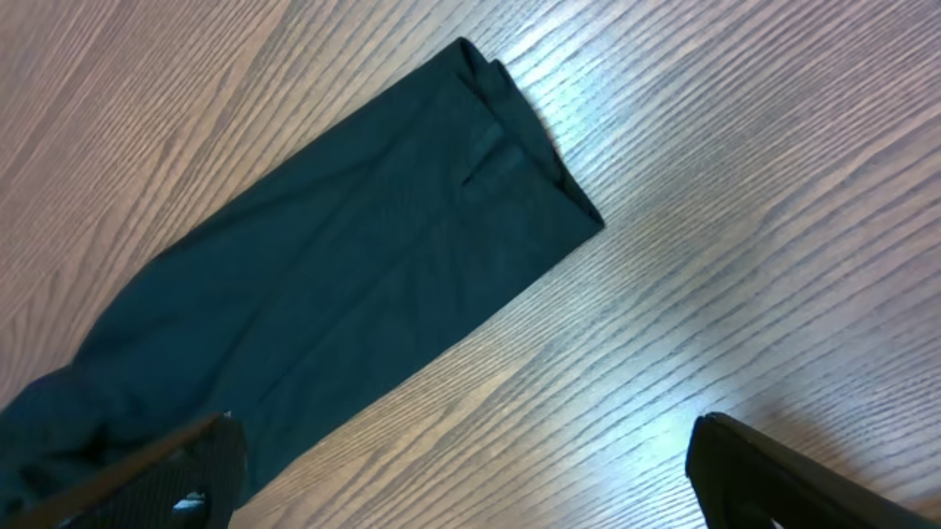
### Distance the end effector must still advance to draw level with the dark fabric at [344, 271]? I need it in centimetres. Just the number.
22.5

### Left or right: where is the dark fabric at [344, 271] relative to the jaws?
left

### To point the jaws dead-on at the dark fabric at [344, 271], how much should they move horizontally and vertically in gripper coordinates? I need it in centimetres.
8.5 left, 7.1 down

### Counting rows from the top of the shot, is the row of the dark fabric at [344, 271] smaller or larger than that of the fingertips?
smaller

